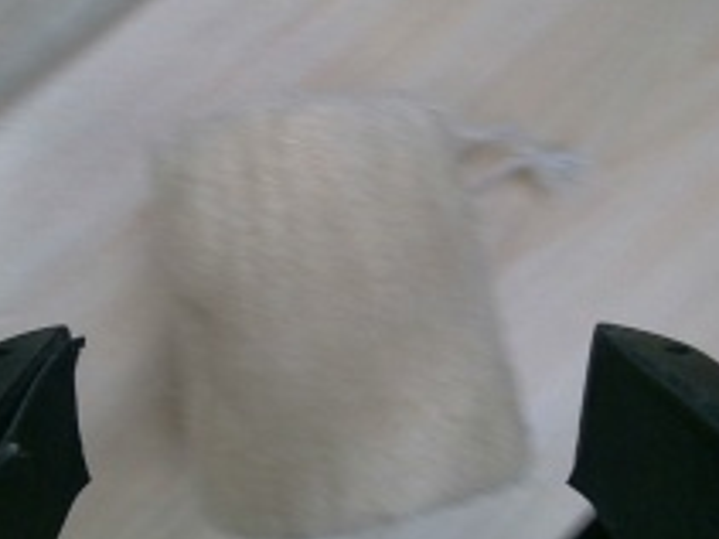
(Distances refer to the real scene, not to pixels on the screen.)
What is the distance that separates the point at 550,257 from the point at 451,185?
0.263 ft

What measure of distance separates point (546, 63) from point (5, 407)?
17.4 cm

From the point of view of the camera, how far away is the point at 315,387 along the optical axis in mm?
123

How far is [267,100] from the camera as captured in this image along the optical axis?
0.595 feet

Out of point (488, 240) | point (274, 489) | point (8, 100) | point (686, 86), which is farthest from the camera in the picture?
point (686, 86)

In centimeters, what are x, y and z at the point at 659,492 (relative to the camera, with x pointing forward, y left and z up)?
(8.8, -3.4, -2.6)

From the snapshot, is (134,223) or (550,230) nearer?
(134,223)

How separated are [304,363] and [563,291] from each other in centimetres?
10.8

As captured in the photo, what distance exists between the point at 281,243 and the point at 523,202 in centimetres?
9.9

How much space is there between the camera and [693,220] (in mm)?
223

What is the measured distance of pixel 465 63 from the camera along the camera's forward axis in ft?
0.66

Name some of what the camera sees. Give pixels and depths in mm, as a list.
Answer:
- sponge (328,315): 124 mm

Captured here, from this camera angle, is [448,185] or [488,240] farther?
[488,240]

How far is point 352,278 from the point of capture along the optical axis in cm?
12.5

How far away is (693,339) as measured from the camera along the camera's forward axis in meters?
0.22

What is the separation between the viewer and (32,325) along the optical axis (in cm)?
16.2

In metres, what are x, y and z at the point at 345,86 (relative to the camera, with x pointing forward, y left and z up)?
(0.188, 0.004, 0.045)

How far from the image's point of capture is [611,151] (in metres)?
0.21
